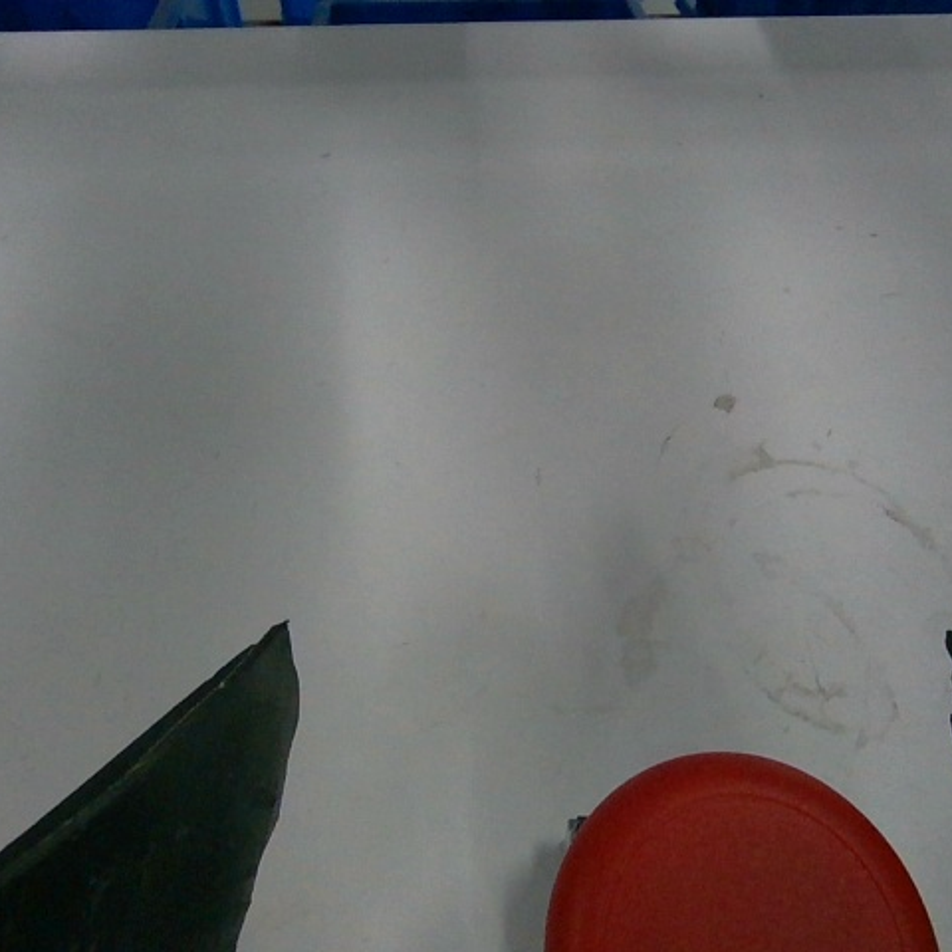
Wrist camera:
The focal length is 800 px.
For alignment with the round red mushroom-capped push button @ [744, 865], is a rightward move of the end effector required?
yes

